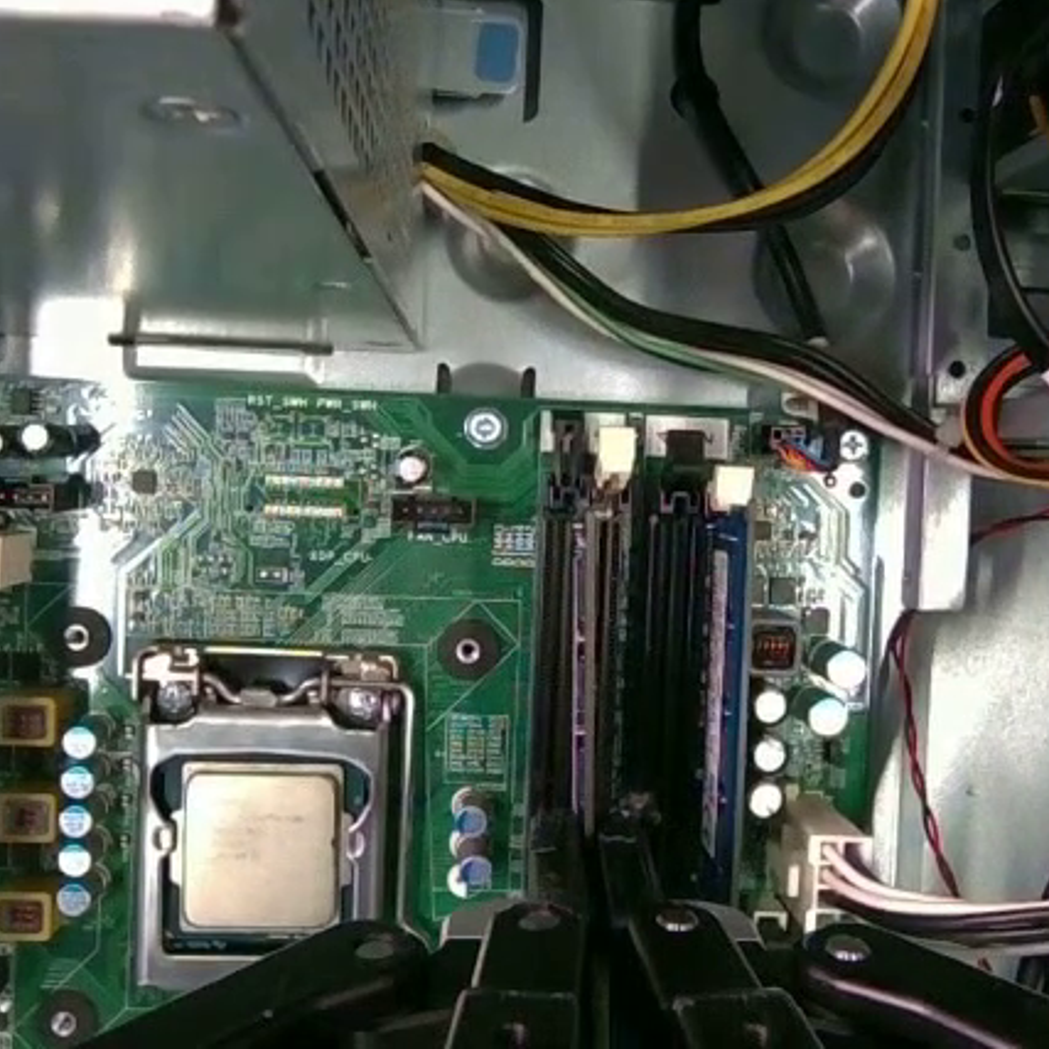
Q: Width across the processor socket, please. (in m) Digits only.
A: 0.031
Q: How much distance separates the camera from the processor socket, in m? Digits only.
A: 0.183
